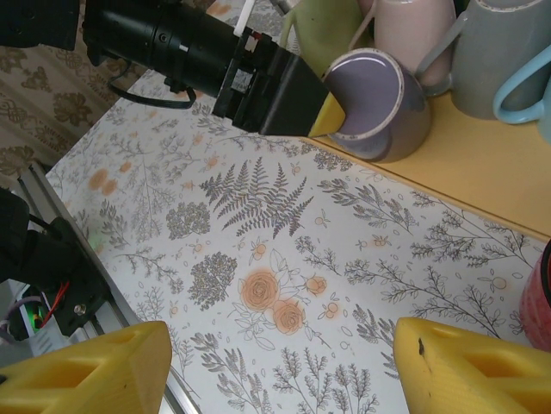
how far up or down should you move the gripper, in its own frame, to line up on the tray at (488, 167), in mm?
22mm down
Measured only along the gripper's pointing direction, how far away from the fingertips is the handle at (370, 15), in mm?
~306mm
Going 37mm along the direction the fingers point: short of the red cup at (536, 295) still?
yes
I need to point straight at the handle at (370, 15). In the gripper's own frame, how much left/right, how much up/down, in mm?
92mm right, then 104mm up
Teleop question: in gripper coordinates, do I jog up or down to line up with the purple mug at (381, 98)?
up
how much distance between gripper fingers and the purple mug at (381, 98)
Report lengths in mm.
~219mm
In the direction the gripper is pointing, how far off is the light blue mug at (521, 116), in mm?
~224mm
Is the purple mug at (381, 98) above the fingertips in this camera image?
yes
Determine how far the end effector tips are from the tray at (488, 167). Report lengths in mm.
~283mm
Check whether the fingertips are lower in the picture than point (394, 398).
no
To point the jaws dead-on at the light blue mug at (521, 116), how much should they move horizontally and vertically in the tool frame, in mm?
212mm right, then 21mm up
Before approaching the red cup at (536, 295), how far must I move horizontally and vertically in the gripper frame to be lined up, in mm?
143mm right, then 51mm down
